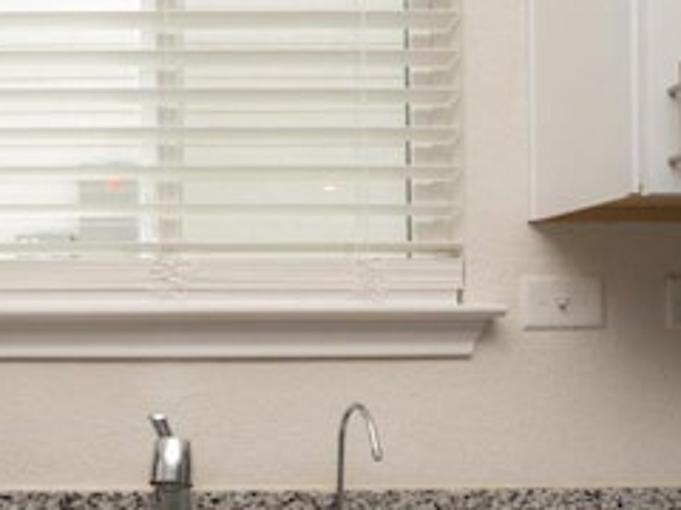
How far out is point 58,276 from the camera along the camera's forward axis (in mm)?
1346

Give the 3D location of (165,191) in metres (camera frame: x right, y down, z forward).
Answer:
(-0.29, -0.11, 1.43)

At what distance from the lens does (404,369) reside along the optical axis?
1.44m

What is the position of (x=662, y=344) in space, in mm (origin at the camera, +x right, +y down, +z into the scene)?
(505, 149, 1541)

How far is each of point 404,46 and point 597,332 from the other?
571mm

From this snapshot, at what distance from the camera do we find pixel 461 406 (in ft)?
4.81

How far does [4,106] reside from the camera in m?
1.37

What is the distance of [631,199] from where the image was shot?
1223mm

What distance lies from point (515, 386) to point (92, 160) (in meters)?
0.78

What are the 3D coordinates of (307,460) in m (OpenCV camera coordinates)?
(-0.06, 0.33, 1.40)

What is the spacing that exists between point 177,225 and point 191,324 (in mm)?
175

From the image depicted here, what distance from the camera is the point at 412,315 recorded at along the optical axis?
1.41 meters

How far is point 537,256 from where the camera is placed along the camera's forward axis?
59.2 inches

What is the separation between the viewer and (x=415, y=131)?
1.49 meters

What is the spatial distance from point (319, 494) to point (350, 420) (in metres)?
0.13

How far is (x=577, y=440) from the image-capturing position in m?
1.50

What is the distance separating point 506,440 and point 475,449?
5 centimetres

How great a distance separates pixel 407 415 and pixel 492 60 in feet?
1.94
